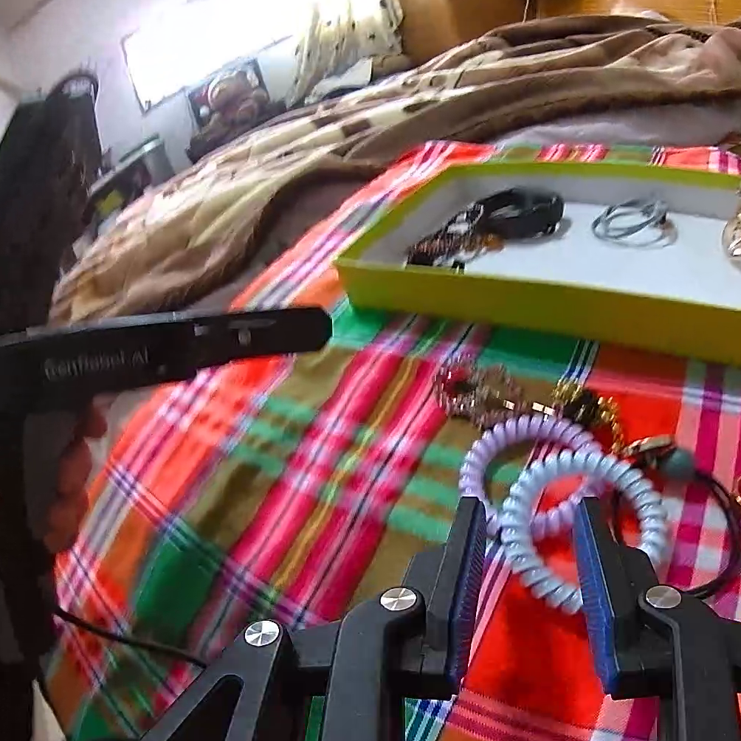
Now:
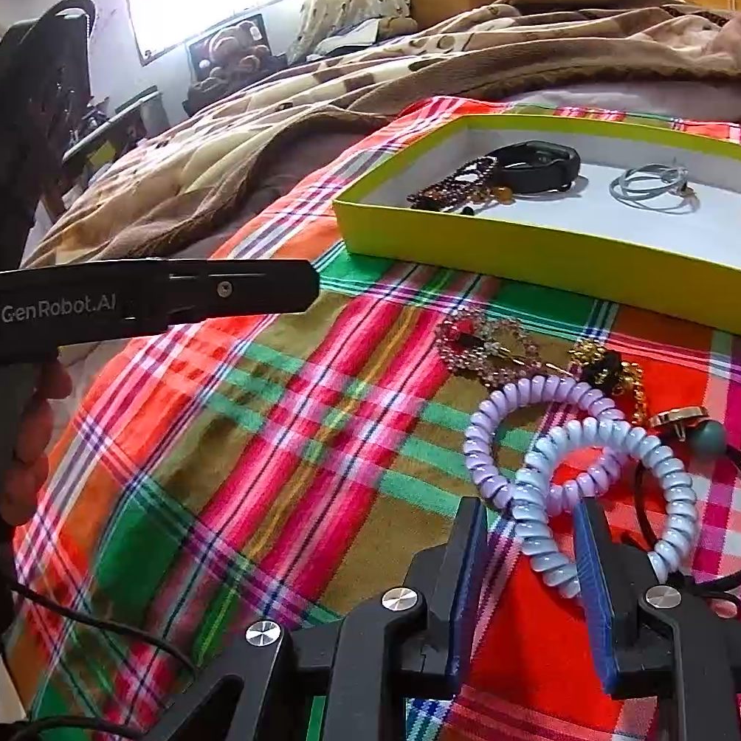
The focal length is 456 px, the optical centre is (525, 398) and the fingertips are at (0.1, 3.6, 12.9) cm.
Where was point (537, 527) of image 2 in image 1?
[524, 546]
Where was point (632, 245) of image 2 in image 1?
[608, 290]
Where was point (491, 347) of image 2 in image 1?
[482, 391]
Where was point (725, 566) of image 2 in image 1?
[697, 579]
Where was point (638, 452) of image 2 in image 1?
[612, 479]
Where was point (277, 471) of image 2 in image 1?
[297, 511]
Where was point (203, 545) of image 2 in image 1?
[233, 578]
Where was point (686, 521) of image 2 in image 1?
[659, 538]
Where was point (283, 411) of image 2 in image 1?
[300, 457]
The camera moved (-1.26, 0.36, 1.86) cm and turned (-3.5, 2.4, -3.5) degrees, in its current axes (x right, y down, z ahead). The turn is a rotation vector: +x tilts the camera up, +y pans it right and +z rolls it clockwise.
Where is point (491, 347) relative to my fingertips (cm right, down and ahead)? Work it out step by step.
In image 1: (482, 391)
Lens distortion: small
With the camera's turn undone = (482, 391) rotated by (3.5, -2.4, 3.5) degrees = (464, 360)
Parallax in x = 464 - 491 = -27 px
Pixels from centre = 464 - 525 = -61 px
Depth = (focal length * move right - pixels from centre * move ahead) / parallax = (456 * (-1.26) - (-61) * 1.86) / (-27) = (-574.56 - (-113.46)) / (-27) = -461.1 / (-27) = 17.1 cm
Right of the camera = (x - centre x) * depth / focal length = (491 - 525) * 17.1 / 456 = -1.3 cm
Down from the camera = (y - centre y) * depth / focal length = (347 - 398) * 17.1 / 456 = -1.9 cm
Offset = (right, down, depth) - fingertips = (-1.3, -1.9, 17.1) - (0.1, 3.6, 12.9) = (-1.4, -5.5, 4.2) cm
Is that point where the fingertips would close? no
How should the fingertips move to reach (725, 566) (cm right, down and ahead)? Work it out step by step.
In image 1: (697, 579)
Lens distortion: too large to triangulate
Depth by eye ≈ 12.0 cm
Right of the camera ≈ 5.9 cm
Down from the camera ≈ 5.0 cm
Offset = (right, down, depth) - fingertips = (5.9, 5.0, 12.0) - (0.1, 3.6, 12.9) = (5.8, 1.4, -0.9) cm
Is that point where the fingertips would close? no
